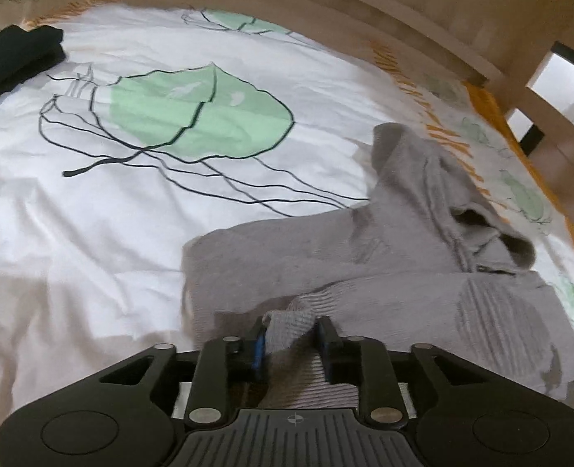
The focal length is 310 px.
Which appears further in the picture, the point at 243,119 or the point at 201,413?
the point at 243,119

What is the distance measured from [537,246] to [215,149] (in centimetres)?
52.7

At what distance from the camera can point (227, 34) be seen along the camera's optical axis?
0.47 m

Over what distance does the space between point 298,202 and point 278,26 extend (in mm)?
608

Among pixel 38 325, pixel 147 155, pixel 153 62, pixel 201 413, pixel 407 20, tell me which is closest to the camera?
pixel 201 413

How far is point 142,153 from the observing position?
23.4 cm

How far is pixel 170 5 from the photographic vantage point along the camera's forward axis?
599 millimetres

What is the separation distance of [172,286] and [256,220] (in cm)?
7.6

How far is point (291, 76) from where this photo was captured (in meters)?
0.47

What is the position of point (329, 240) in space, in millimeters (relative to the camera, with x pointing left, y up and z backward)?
(-31, -5, -221)

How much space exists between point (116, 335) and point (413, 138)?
32.4 centimetres

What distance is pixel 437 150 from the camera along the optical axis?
0.39 m

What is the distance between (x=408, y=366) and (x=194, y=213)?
0.17 m

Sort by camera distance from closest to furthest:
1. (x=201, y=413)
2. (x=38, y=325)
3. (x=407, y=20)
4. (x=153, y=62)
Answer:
1. (x=201, y=413)
2. (x=38, y=325)
3. (x=153, y=62)
4. (x=407, y=20)

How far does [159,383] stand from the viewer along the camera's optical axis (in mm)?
70

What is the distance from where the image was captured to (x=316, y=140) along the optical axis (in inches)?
13.38

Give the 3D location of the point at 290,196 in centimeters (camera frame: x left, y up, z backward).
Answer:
(-0.3, 3.1, -25.7)

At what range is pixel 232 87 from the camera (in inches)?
15.29

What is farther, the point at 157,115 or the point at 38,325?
the point at 157,115

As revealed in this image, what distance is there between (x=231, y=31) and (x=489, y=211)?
0.54 meters

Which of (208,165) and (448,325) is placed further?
(208,165)

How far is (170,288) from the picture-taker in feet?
0.55

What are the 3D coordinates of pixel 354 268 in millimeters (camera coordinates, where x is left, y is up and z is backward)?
(-44, -23, -198)
